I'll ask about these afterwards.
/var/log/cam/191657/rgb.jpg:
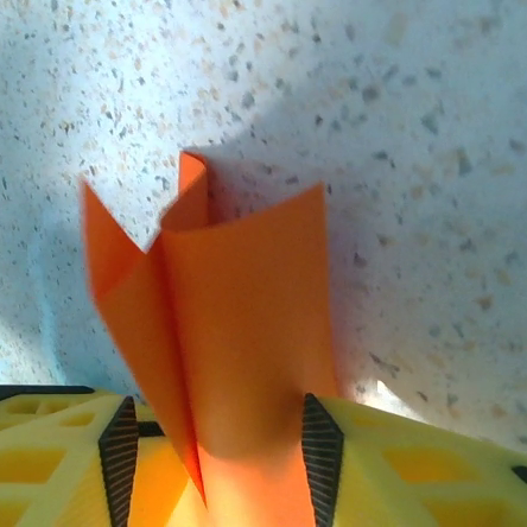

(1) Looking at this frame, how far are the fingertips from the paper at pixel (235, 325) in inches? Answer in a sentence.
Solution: The separation between the fingertips and the paper at pixel (235, 325) measures 0.8 in.
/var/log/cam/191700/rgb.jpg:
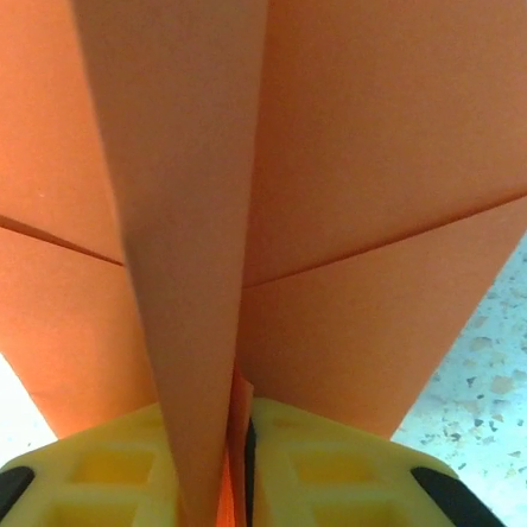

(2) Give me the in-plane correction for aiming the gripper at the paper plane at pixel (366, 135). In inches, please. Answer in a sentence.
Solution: The sideways and vertical offset from the gripper's axis to the paper plane at pixel (366, 135) is 0.9 in to the right and 2.2 in up.
